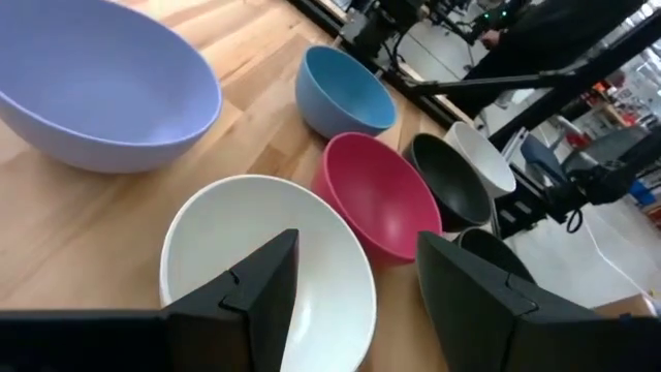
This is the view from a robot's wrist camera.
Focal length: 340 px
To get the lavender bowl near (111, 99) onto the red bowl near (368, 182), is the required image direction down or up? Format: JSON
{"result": "down"}
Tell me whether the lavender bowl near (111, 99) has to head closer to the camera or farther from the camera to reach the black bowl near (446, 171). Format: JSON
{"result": "farther"}
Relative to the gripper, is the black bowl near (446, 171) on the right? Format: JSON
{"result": true}
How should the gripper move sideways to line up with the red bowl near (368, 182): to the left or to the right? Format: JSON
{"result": "right"}
